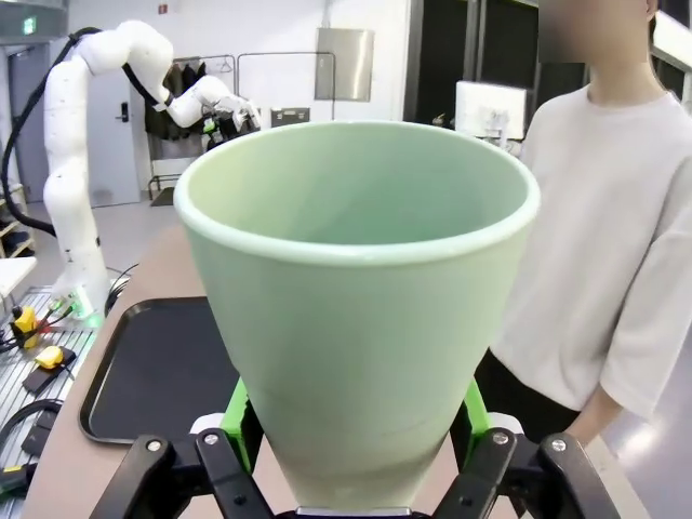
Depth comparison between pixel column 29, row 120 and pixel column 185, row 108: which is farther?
pixel column 29, row 120

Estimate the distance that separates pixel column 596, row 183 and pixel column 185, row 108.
about 105.1 centimetres

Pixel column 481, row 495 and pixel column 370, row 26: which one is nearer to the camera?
pixel column 481, row 495

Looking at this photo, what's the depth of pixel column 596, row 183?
about 47.6 centimetres

